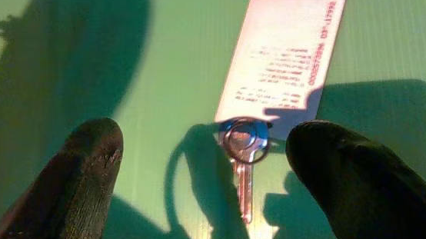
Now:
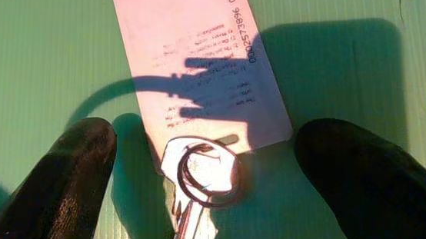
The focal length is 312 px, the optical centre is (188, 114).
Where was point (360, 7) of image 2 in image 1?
out of view
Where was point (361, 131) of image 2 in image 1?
on the gripper
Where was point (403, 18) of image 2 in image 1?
out of view
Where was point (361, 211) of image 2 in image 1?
on the gripper
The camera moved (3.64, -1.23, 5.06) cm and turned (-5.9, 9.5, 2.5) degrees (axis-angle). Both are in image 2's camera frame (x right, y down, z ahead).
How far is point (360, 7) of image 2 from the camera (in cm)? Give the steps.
In image 1: out of view, so can't triangulate
Depth ≈ 10.2 cm
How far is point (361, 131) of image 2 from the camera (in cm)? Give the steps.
In image 1: it moves with the camera, so can't triangulate
Depth ≈ 8.5 cm
